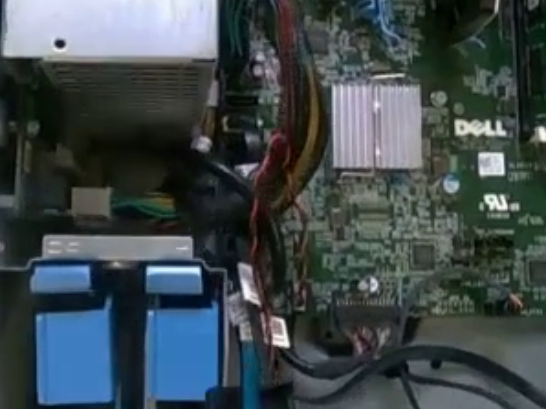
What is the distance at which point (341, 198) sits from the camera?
1.175ft

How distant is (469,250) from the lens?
36.7 cm

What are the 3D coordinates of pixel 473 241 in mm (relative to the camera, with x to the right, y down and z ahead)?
(97, 18, 367)

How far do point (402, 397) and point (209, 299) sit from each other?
7.24 inches

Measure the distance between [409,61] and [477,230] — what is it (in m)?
0.089

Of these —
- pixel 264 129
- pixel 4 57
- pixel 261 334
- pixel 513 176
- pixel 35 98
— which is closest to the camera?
pixel 4 57

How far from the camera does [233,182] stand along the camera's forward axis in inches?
11.04

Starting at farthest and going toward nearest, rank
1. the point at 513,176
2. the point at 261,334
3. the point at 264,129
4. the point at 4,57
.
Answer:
the point at 513,176, the point at 264,129, the point at 261,334, the point at 4,57

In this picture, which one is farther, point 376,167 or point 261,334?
point 376,167

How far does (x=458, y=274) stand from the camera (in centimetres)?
36.5

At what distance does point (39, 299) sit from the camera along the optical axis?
8.17 inches

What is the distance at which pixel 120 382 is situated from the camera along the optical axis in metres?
0.218

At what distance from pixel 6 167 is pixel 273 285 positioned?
127 millimetres

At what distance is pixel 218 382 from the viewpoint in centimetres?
21.0

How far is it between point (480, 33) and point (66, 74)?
0.768 feet

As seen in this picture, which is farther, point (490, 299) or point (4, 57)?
point (490, 299)

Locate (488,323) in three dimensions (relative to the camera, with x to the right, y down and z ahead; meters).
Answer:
(0.106, 0.059, 0.377)

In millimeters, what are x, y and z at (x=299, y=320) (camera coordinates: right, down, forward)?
(12, 56, 358)

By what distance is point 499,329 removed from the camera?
37.8 centimetres

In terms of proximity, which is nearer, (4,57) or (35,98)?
(4,57)

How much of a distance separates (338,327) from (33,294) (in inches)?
7.02

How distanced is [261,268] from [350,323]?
7.0 centimetres

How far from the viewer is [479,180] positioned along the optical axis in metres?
0.370
